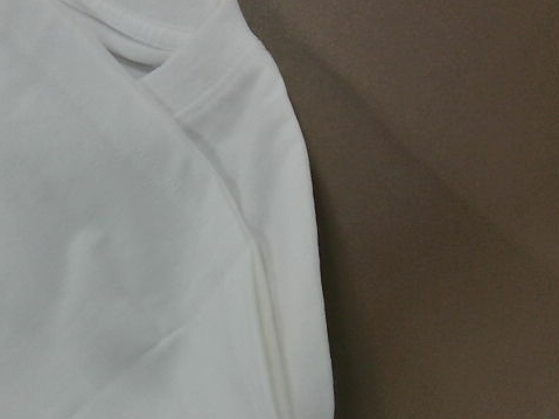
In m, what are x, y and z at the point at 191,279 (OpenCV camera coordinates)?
(-0.034, 0.027, 0.207)

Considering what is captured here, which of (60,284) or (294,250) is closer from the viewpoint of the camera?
(294,250)

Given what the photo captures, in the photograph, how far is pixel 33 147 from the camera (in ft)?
0.734

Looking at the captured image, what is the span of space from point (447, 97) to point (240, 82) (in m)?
0.079

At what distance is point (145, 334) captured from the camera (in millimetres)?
214

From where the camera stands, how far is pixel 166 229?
0.214 meters

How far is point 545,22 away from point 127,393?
0.699 ft

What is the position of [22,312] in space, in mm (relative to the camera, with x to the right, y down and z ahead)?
(-109, 44, 224)

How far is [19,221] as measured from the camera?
8.86 inches

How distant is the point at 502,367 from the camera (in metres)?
0.203

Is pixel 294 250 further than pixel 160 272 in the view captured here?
No

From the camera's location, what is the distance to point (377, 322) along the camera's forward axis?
0.683 ft

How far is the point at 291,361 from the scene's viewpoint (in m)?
0.167

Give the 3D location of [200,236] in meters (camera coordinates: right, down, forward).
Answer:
(-0.031, 0.010, 0.207)

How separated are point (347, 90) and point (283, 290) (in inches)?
3.28

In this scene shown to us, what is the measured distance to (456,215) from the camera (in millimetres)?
205

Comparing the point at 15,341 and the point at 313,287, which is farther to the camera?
the point at 15,341

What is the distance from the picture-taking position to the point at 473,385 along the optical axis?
20.4cm

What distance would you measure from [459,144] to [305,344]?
9.6 cm

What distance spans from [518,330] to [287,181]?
100 millimetres

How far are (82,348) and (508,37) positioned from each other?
0.675ft
